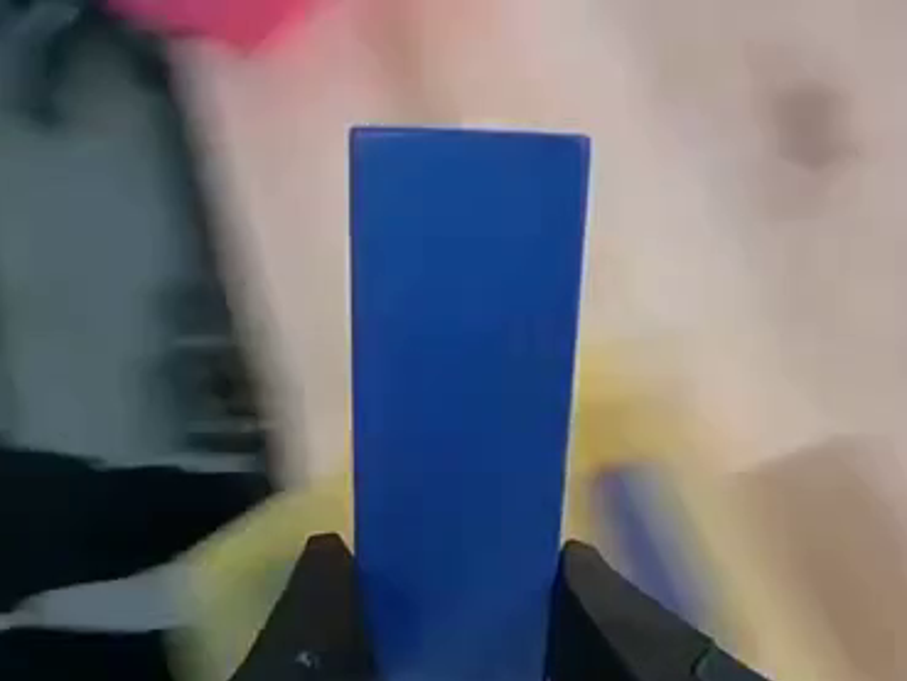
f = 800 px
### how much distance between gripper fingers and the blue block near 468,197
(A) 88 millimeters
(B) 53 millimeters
B

